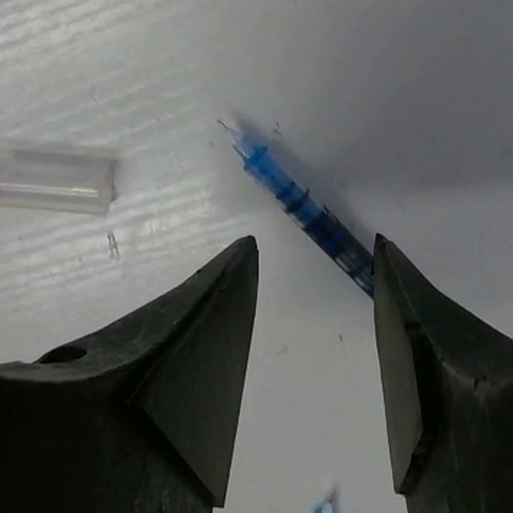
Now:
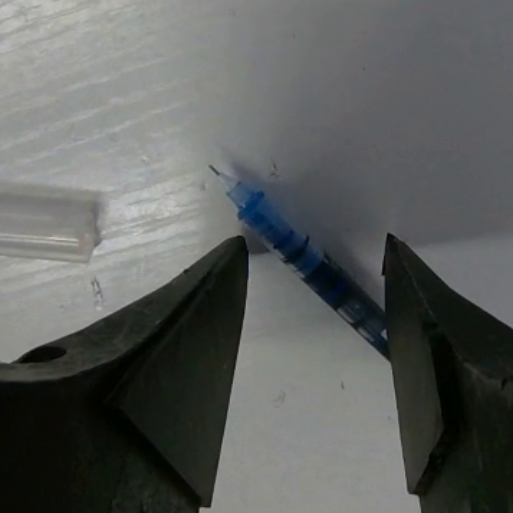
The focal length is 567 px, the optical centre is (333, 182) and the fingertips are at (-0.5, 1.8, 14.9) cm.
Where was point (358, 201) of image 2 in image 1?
[353, 156]
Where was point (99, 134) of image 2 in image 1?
[118, 94]
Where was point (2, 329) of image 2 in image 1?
[23, 283]
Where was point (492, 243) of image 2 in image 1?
[476, 196]
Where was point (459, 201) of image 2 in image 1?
[444, 155]
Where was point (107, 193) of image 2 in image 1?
[124, 150]
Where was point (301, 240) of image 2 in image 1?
[301, 192]
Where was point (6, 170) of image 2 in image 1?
[33, 128]
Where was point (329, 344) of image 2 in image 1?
[327, 295]
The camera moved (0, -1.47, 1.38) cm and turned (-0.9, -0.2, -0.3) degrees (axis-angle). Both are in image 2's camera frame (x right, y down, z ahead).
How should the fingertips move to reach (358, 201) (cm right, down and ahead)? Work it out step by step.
Match in image 1: (353, 156)
Lens distortion: small
With the camera's turn undone = (353, 156) rotated by (0.9, 0.2, 0.3) degrees = (355, 147)
Disparity in y = 147 - 201 = -54 px
Pixels from centre = 147 - 182 = -35 px
Depth = (focal length * move down - pixels from centre * move ahead) / disparity = (567 * (-1.47) - (-35) * 1.38) / (-54) = (-833.49 - (-48.3)) / (-54) = -785.19 / (-54) = 14.5 cm
Right of the camera = (x - centre x) * depth / focal length = (358 - 333) * 14.5 / 567 = 0.6 cm
Down from the camera = (y - centre y) * depth / focal length = (201 - 182) * 14.5 / 567 = 0.5 cm
From the fingertips = (right, down, depth) - fingertips = (0.6, 0.5, 14.5) - (-0.5, 1.8, 14.9) = (1.1, -1.3, -0.4) cm
Is that point where the fingertips would close? maybe
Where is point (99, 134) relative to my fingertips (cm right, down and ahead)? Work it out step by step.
Match in image 1: (118, 94)
Lens distortion: small
With the camera's turn undone = (118, 94) rotated by (0.9, 0.2, 0.3) degrees = (120, 84)
Disparity in y = 84 - 134 = -50 px
Pixels from centre = 84 - 182 = -98 px
Depth = (focal length * move down - pixels from centre * move ahead) / disparity = (567 * (-1.47) - (-98) * 1.38) / (-50) = (-833.49 - (-135.24)) / (-50) = -698.25 / (-50) = 14.0 cm
Right of the camera = (x - centre x) * depth / focal length = (99 - 333) * 14.0 / 567 = -5.8 cm
Down from the camera = (y - centre y) * depth / focal length = (134 - 182) * 14.0 / 567 = -1.2 cm
From the fingertips = (right, down, depth) - fingertips = (-5.8, -1.2, 14.0) - (-0.5, 1.8, 14.9) = (-5.3, -3.0, -0.9) cm
Is that point where the fingertips would close? no
